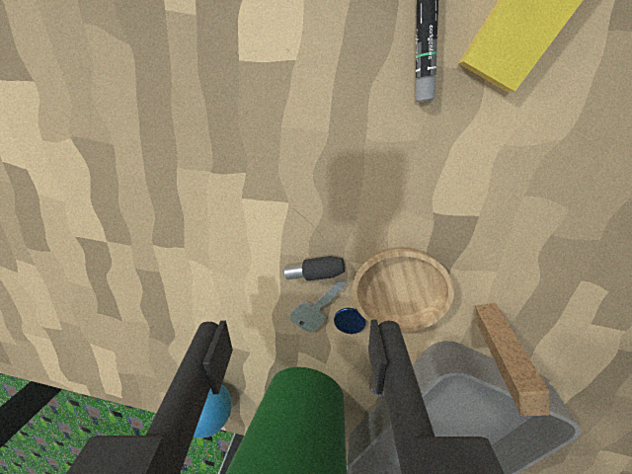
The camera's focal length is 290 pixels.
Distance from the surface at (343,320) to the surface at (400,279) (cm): 4.9
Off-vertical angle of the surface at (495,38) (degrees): 90
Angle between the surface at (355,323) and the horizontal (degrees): 0
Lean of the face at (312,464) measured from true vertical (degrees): 7
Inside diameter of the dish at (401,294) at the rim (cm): 5.1
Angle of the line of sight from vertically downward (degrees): 28
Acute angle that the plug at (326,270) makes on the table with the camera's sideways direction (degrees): 15
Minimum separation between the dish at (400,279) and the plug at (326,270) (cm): 0.7
